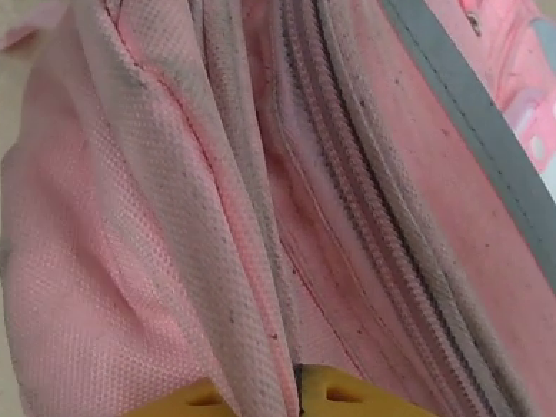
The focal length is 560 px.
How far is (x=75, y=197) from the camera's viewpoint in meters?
0.094

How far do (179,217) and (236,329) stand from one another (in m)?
0.017

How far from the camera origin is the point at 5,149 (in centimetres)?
26.5

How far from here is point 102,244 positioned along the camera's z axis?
0.091 meters

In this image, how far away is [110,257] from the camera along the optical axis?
0.296ft

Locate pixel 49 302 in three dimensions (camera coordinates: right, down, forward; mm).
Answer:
(-37, 15, 91)

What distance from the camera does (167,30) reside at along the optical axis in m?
0.080

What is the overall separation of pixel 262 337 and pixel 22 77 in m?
0.255

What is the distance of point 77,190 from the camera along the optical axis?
94mm

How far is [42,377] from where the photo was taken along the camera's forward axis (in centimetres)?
8.8

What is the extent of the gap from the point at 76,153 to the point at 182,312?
0.037 m

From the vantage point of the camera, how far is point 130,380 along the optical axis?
0.085 meters

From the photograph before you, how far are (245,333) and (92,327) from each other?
0.103 feet

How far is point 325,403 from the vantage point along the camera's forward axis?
0.080 m

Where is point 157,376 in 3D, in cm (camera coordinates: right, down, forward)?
(-1.8, 2.5, 8.5)

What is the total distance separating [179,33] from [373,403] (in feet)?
0.195

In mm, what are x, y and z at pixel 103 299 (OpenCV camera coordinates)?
(-28, 14, 90)
